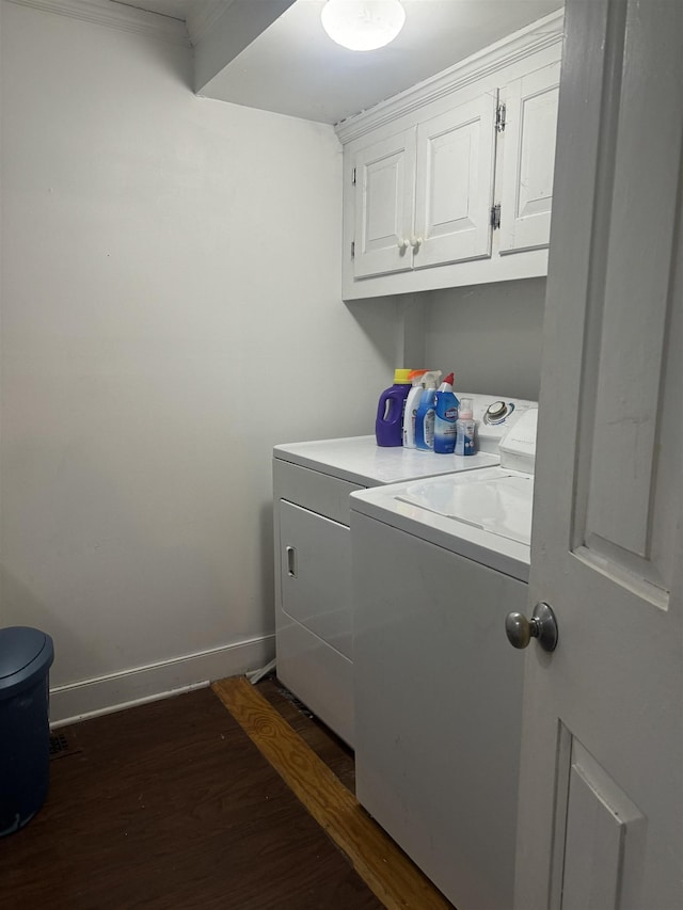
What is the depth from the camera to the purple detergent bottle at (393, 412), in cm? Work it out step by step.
Opposite edges: (398, 368), (386, 447)
Actual size parallel to the image plane ≈ 29.8 cm
Size in pixels = √((398 - 386)² + (447 - 368)²) = 80 px
Focal length ≈ 610 px
Depth = focal length · actual size / size in pixels = 610 · 29.8 / 80 = 227.2 cm
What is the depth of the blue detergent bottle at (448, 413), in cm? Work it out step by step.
Opposite edges: (449, 373), (443, 454)
Actual size parallel to the image plane ≈ 27.8 cm
Size in pixels = √((449 - 443)² + (454 - 373)²) = 81 px
Depth = focal length · actual size / size in pixels = 610 · 27.8 / 81 = 209.4 cm
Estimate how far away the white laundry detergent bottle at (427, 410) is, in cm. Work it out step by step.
Opposite edges: (430, 371), (422, 450)
Actual size parallel to the image plane ≈ 28.0 cm
Size in pixels = √((430 - 422)² + (450 - 371)²) = 79 px
Depth = focal length · actual size / size in pixels = 610 · 28.0 / 79 = 216.2 cm
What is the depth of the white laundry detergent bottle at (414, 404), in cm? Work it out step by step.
Opposite edges: (418, 370), (406, 448)
Actual size parallel to the image plane ≈ 28.3 cm
Size in pixels = √((418 - 406)² + (448 - 370)²) = 79 px
Depth = focal length · actual size / size in pixels = 610 · 28.3 / 79 = 218.5 cm
